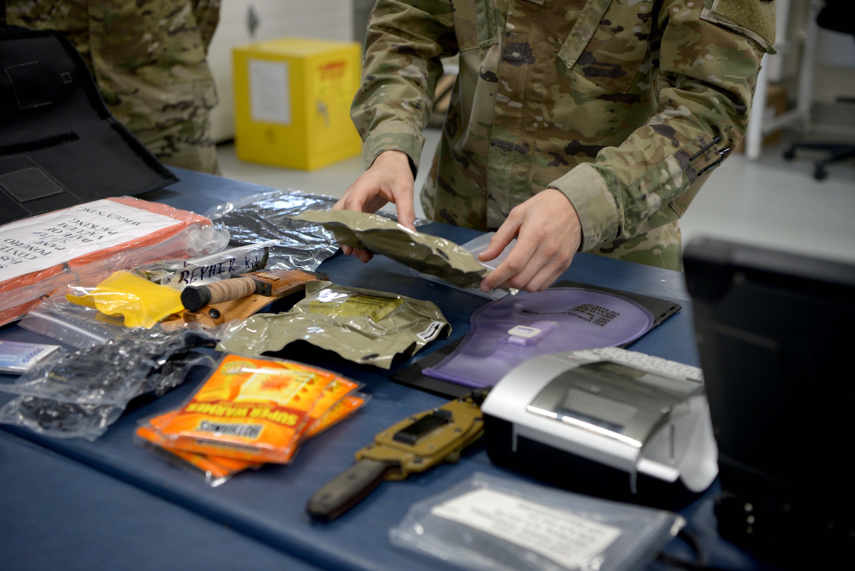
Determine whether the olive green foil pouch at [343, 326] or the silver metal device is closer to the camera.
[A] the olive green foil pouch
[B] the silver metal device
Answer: [B]
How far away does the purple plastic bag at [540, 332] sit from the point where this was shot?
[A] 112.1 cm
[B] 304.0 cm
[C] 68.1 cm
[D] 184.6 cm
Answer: [A]
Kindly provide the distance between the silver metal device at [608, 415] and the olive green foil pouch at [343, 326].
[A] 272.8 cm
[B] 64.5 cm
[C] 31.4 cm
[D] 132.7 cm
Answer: [C]
